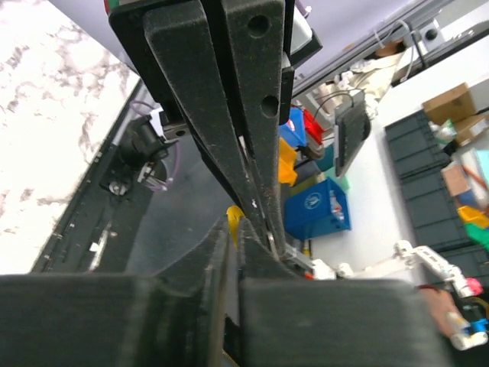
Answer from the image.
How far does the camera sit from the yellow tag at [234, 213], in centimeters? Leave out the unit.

15.8

